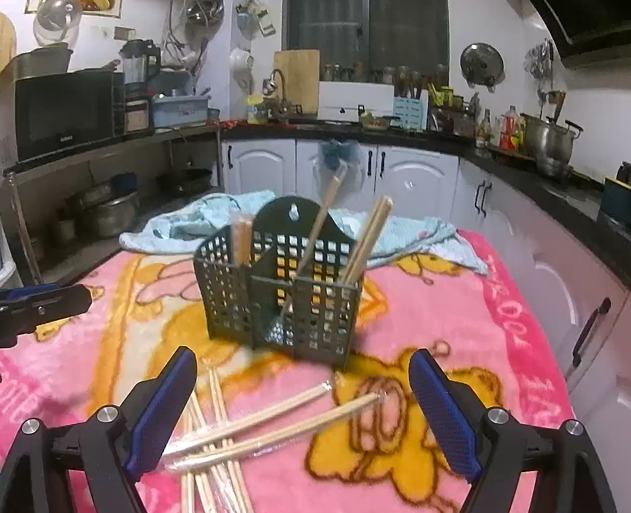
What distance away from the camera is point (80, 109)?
669mm

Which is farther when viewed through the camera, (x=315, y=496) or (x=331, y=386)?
(x=331, y=386)

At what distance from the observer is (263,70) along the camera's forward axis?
1828mm

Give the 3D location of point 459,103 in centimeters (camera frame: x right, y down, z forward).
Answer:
(89.8, -95.7, 156.5)

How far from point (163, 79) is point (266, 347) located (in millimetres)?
1489

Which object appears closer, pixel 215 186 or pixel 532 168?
pixel 532 168

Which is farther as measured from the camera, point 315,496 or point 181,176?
point 181,176

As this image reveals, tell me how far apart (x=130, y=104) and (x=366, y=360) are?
3.950ft

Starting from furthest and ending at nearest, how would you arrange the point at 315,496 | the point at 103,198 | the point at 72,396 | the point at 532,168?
1. the point at 103,198
2. the point at 532,168
3. the point at 72,396
4. the point at 315,496

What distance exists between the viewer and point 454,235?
664mm

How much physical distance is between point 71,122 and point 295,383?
99.8cm

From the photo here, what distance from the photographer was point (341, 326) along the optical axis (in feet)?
0.97

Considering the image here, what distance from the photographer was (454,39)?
1446 mm

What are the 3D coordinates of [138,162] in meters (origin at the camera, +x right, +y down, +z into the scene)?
(-0.957, -0.528, 1.401)

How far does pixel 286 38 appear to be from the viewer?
176.0 centimetres

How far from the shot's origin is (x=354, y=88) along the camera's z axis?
5.827ft

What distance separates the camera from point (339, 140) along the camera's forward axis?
1420 millimetres

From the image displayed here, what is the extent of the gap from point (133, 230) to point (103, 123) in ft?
1.45

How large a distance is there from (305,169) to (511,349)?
1362 mm

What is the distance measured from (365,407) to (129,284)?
0.43 metres

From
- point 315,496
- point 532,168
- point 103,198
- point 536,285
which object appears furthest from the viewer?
point 103,198

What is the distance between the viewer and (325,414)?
25.6 cm

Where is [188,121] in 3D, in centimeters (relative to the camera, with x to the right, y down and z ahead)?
(-62.8, -68.7, 132.5)
